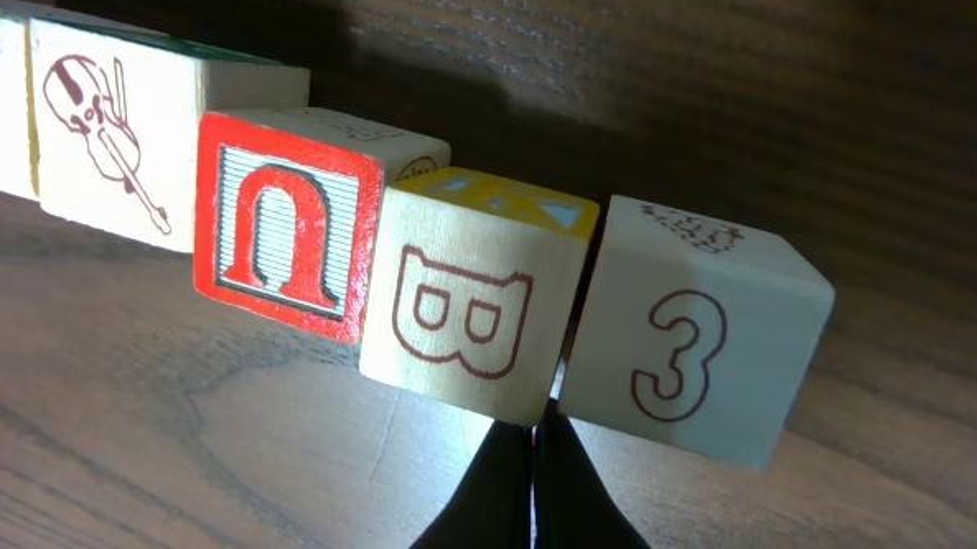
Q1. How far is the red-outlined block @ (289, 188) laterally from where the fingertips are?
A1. Left: 3.3 cm.

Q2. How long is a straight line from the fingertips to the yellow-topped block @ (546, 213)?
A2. 4.4 cm.

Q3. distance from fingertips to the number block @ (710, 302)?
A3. 4.5 cm.

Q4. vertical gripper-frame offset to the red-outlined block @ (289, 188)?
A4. Up: 4.7 cm.

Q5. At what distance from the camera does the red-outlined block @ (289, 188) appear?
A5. 7.7 cm.

